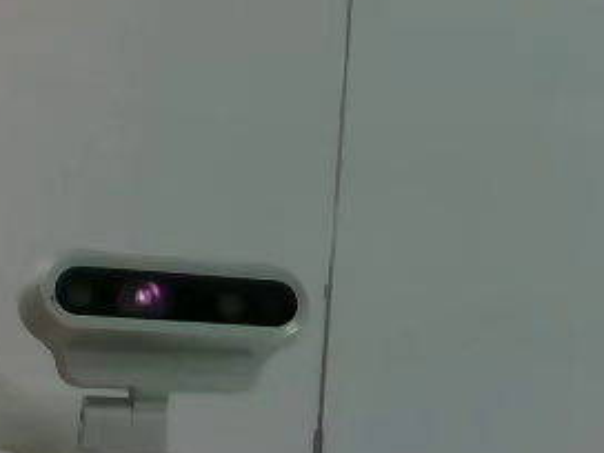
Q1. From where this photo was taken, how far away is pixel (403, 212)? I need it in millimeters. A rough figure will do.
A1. Its depth is about 754 mm.

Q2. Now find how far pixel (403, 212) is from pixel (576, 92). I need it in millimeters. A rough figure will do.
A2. 120 mm

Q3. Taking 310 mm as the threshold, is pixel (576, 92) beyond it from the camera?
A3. Yes

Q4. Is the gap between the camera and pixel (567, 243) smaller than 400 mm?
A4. No

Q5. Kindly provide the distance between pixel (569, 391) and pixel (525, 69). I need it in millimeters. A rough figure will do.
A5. About 184 mm.

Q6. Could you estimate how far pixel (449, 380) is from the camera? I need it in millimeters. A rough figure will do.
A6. 750 mm or so.

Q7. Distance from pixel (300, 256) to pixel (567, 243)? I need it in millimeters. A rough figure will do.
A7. Estimated: 151 mm.

